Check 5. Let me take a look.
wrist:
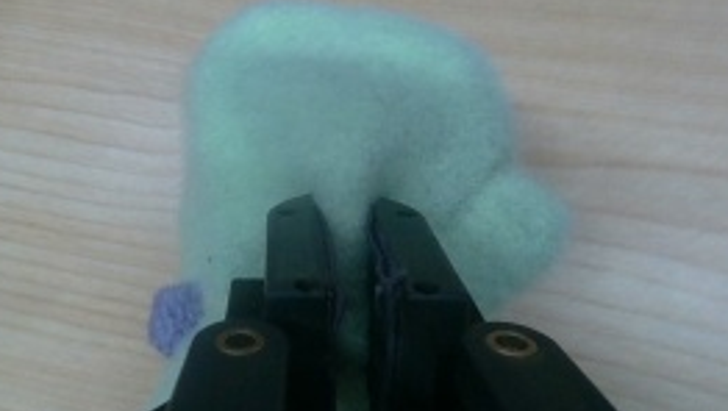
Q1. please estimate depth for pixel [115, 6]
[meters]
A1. around 0.199 m

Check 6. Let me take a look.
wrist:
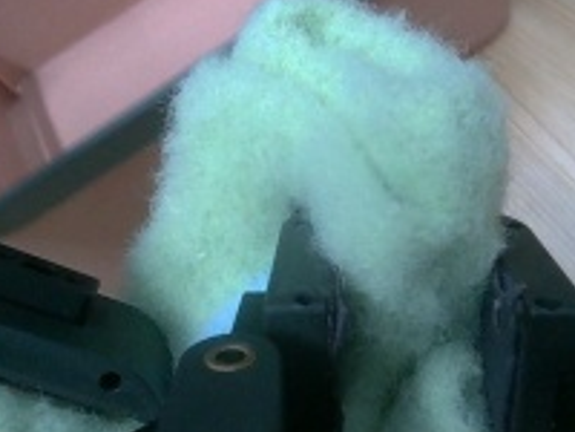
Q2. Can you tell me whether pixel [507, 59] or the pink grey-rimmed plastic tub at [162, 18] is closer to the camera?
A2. pixel [507, 59]

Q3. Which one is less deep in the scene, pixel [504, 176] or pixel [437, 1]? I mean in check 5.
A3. pixel [504, 176]

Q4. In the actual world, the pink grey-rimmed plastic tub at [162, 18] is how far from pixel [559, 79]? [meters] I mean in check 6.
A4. around 0.223 m

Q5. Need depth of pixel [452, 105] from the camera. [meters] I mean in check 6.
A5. around 0.077 m

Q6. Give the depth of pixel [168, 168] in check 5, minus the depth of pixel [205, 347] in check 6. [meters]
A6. 0.103 m

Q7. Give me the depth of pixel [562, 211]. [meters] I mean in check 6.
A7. around 0.238 m

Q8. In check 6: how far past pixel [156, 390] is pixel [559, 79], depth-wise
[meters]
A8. around 0.179 m

